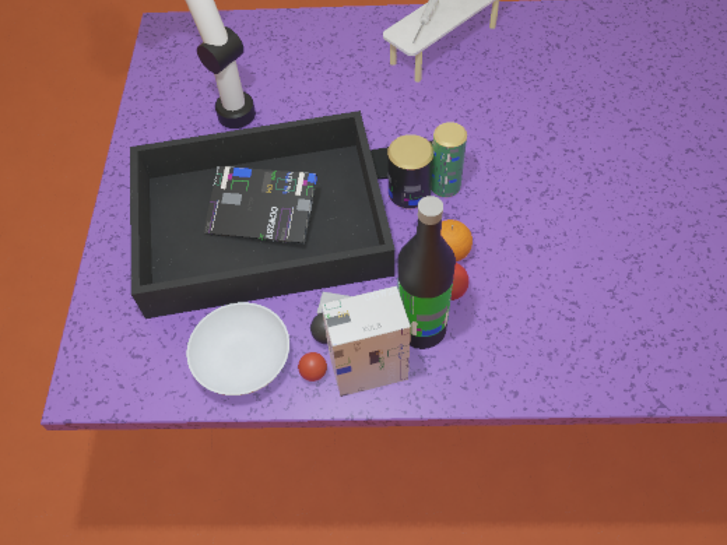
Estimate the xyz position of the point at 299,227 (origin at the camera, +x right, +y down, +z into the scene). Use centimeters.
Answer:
(-10.3, -7.4, 117.1)

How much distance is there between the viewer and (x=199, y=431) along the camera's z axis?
5.480 ft

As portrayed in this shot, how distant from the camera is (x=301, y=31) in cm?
148.9

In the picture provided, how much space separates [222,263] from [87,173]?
3.696ft

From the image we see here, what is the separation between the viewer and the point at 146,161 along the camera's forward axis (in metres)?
1.247

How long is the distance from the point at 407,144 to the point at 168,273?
1.445ft

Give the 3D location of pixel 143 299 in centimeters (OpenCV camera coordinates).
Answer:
(-33.2, 4.1, 108.6)

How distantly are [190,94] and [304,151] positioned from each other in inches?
11.06

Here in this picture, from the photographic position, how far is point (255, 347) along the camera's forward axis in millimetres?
1094

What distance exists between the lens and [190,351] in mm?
1058

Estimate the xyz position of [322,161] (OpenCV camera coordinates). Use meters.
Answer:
(-0.074, -0.199, 1.292)

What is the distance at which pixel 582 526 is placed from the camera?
1529 millimetres

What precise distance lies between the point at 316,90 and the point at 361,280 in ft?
1.466

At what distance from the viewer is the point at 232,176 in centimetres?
121.9

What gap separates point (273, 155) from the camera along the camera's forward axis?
129.3cm

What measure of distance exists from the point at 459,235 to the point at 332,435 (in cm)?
71.9

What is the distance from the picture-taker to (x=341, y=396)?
3.440 ft
